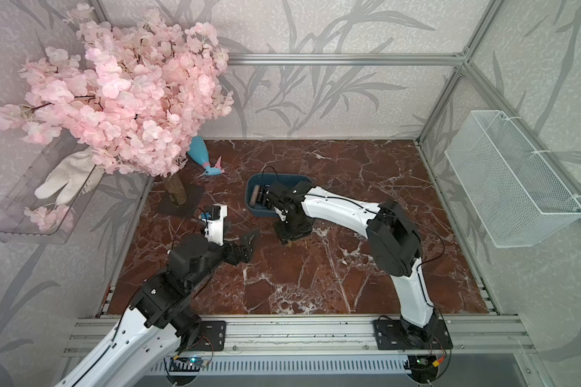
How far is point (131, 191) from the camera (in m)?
1.06
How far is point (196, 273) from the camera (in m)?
0.55
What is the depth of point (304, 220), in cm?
76.3
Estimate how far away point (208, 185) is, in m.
1.08
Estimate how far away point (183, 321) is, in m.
0.66
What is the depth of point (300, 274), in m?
0.86
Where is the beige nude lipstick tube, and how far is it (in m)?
(253, 202), 1.010 m
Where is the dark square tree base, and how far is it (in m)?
(167, 205), 1.008 m
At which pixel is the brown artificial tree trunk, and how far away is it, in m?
(173, 185), 0.921 m
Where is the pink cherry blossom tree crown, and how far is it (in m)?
(132, 112), 0.599 m
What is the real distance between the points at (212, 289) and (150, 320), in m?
0.36
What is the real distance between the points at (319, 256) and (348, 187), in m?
0.31
